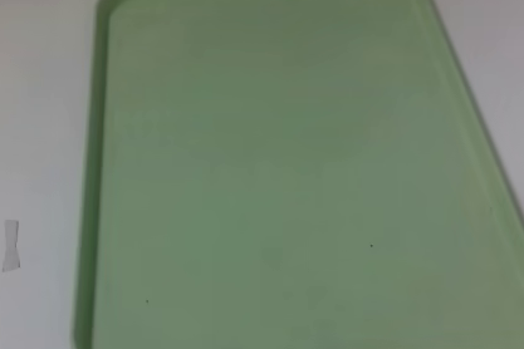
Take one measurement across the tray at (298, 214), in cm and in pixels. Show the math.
True size ≈ 27.3 cm
Edge pixels: (86, 186), (493, 159)
Size in pixels = √((493 − 86)² + (186 − 159)²) = 408 px
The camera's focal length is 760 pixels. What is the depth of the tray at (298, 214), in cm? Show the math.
Distance from the camera = focal length × true size ÷ size in pixels = 760 × 27.3 ÷ 408 = 50.9 cm
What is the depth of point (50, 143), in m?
0.55
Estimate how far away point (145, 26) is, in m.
0.63
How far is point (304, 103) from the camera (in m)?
0.56
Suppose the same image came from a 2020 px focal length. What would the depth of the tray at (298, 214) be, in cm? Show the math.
Distance from the camera = focal length × true size ÷ size in pixels = 2020 × 27.3 ÷ 408 = 135.2 cm
